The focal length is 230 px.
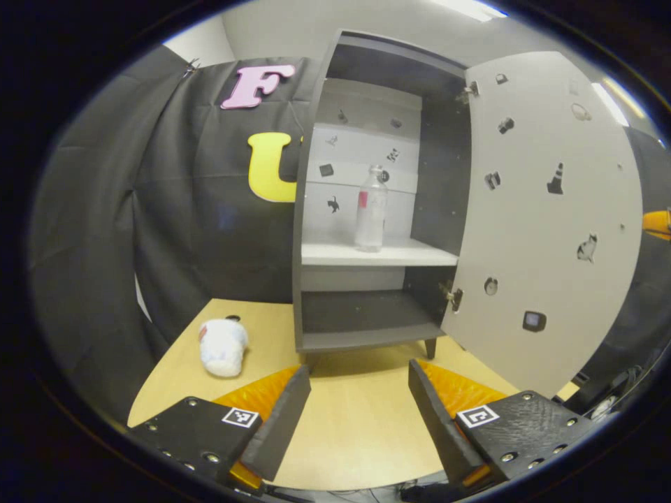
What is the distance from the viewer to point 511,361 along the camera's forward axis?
0.280 meters

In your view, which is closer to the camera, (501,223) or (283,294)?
(501,223)

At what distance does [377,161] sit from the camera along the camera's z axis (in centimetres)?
68.2

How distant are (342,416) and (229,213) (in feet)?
2.919

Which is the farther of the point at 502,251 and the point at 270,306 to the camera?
the point at 270,306

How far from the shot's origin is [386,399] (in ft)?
1.443

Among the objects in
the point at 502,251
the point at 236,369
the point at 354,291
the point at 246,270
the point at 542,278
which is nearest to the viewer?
the point at 542,278

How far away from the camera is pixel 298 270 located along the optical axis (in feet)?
1.394

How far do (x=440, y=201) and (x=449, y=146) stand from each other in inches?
7.63

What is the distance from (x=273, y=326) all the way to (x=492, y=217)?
0.799 meters

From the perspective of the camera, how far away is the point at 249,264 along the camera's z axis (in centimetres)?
92.0

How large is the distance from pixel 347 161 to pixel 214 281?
790 mm

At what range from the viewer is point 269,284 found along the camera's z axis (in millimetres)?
963

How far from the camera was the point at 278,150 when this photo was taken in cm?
83.4

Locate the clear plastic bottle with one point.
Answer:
(370, 209)

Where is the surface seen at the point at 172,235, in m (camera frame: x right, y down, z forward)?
(-0.720, -0.081, 0.786)

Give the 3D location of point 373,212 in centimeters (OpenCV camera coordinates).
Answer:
(8.1, -9.7, 46.7)

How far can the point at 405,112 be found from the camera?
644 millimetres
